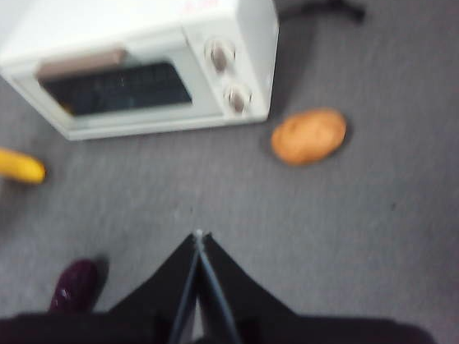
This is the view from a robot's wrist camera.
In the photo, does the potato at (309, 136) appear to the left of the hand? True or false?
False
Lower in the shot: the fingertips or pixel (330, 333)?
Pixel (330, 333)
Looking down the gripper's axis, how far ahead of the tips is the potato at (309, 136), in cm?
32.0 cm
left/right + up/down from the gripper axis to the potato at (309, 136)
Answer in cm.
13.1 cm to the right; 5.2 cm down
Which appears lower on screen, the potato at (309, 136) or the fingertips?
The fingertips
